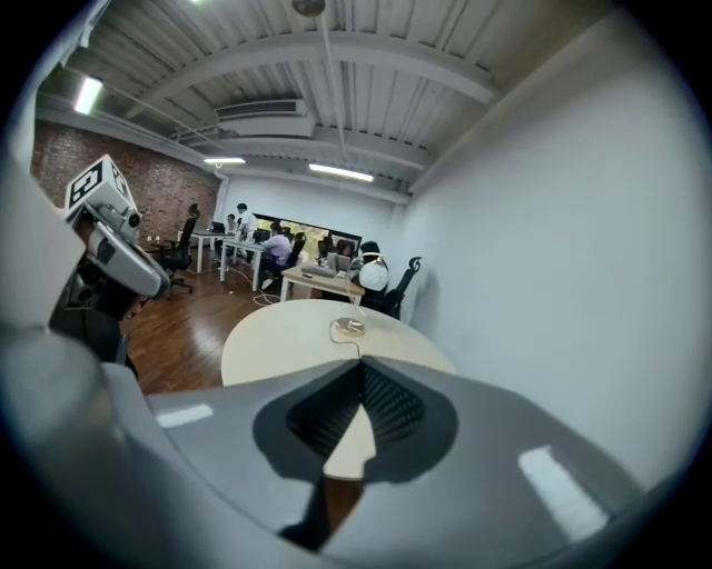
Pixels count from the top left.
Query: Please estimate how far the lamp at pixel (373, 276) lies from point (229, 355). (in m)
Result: ~0.60 m
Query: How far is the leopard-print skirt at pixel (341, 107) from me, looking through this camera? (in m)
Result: not in view
